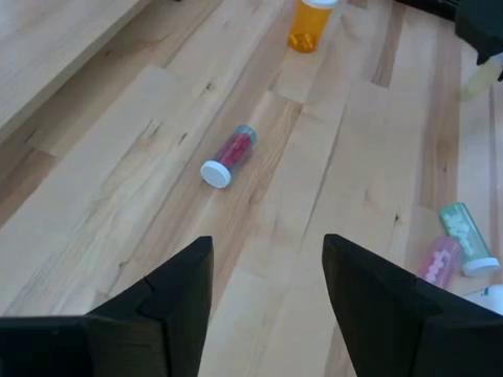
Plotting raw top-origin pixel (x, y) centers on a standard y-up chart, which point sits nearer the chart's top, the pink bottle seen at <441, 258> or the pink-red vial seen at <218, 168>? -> the pink bottle
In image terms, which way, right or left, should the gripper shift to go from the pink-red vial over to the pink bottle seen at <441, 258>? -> right
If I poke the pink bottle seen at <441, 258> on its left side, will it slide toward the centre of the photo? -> no
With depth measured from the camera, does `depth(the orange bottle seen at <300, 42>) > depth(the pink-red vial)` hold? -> yes
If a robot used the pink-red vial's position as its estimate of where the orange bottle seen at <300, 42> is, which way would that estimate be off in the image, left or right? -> left
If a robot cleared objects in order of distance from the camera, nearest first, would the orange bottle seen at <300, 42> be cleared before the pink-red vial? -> no
